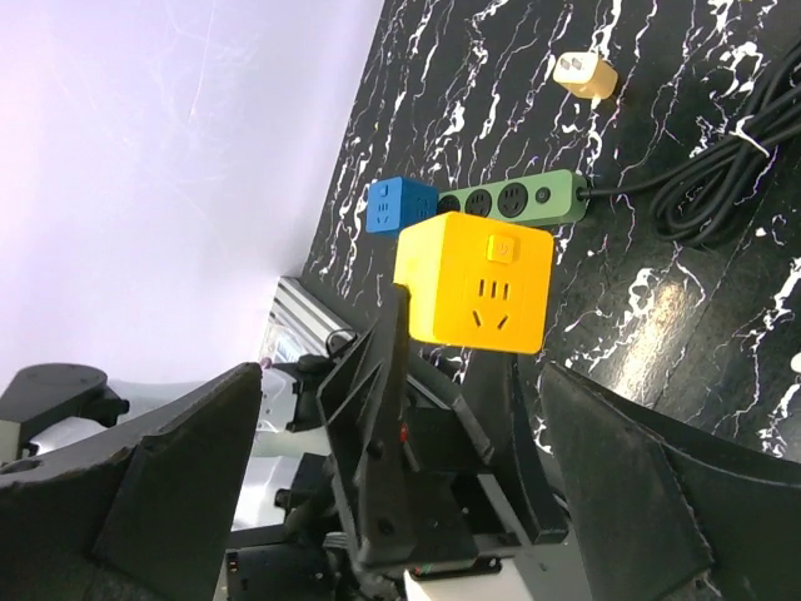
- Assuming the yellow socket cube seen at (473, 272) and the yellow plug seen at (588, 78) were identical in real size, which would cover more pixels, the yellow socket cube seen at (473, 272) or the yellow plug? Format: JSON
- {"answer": "the yellow socket cube"}
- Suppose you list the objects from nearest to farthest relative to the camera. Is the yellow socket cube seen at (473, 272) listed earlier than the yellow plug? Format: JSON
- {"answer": "yes"}
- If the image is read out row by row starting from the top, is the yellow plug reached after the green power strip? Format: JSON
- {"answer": "no"}
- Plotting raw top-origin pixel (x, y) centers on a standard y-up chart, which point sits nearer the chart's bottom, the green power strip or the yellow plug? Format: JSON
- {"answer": "the yellow plug"}
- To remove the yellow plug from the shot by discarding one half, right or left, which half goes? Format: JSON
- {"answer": "right"}
